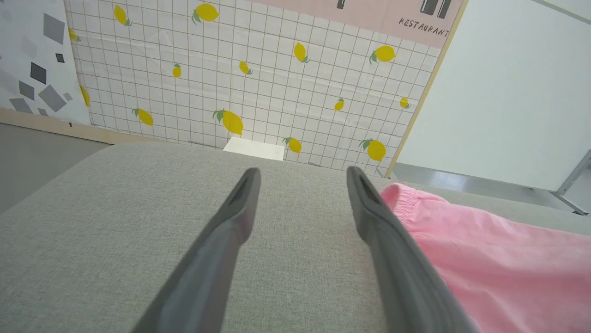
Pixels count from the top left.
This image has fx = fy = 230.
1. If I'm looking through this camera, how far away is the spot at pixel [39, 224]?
around 0.221 m
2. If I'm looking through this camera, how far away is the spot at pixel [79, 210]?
around 0.245 m
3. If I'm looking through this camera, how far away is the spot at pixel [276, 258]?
around 0.229 m
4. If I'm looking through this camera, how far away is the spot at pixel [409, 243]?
around 0.069 m
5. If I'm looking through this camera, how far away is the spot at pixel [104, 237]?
around 0.219 m
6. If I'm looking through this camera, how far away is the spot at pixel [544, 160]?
around 1.137 m
